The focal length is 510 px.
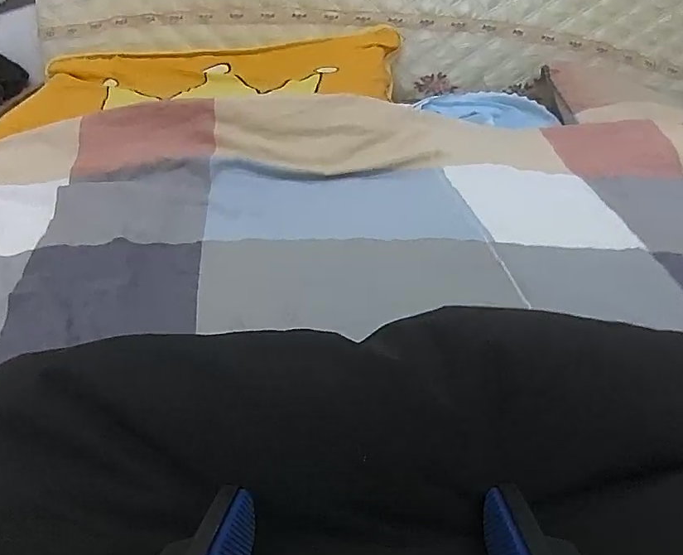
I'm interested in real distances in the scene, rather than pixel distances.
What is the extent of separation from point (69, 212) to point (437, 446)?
491mm

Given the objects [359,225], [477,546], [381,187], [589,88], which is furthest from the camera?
[589,88]

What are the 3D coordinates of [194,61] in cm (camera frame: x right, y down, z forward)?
(-23.1, -34.7, 73.4)

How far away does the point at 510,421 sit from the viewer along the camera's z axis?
12.1 cm

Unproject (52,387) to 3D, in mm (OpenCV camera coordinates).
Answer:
(-83, 28, 125)

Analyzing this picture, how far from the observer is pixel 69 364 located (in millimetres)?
132

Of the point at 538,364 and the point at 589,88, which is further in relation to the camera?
the point at 589,88

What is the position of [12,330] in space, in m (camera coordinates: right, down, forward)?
(-0.264, 0.031, 0.345)

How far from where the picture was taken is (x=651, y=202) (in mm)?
547

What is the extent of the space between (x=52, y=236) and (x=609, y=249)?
55.6 cm

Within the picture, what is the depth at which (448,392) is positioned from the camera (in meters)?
0.126

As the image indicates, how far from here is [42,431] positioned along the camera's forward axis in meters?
0.118

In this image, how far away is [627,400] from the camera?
121 mm

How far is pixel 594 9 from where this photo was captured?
30.32 inches

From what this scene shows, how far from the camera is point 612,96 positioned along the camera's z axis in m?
0.727

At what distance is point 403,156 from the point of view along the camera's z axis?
58.7cm

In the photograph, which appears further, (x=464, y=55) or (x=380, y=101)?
(x=464, y=55)

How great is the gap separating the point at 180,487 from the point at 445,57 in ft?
2.934

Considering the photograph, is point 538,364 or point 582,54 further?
point 582,54

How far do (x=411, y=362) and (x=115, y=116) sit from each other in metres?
0.585

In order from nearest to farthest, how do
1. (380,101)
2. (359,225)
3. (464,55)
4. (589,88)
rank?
(359,225) < (380,101) < (589,88) < (464,55)

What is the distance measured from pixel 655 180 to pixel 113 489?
2.261 ft
